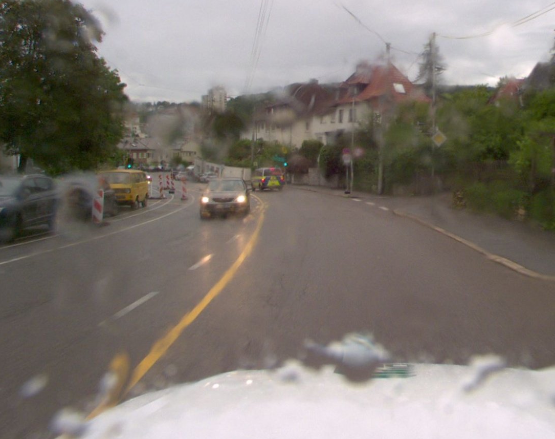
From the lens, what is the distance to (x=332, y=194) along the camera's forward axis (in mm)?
32939

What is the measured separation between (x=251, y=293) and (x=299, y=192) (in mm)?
30950

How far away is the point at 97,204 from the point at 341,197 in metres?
15.6

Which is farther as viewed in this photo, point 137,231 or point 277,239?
point 137,231

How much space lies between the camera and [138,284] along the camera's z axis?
791cm

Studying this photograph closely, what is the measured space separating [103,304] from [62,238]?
7.88m

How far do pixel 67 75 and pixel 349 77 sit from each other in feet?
109

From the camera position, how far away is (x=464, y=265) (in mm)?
7952

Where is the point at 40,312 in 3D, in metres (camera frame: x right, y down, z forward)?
(-2.66, 1.03, 6.49)

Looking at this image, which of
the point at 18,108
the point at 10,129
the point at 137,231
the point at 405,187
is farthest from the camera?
the point at 10,129

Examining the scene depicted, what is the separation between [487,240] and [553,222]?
2476 mm

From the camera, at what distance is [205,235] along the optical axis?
13.4 m

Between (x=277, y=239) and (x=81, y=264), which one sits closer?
(x=81, y=264)

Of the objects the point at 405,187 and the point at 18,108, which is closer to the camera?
the point at 405,187

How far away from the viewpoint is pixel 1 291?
768 centimetres

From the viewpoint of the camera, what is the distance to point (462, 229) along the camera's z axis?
1201 centimetres

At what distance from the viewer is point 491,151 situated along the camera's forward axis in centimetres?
1869

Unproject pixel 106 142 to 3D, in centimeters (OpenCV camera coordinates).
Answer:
(-1259, -595, 4064)

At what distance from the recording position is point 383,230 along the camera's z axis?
43.5 ft

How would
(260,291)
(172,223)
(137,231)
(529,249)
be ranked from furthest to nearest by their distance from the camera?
1. (172,223)
2. (137,231)
3. (529,249)
4. (260,291)

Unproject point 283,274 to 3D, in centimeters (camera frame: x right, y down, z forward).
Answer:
(16, 82, 783)

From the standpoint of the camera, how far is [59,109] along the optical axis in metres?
36.2

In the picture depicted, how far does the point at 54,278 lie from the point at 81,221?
896cm
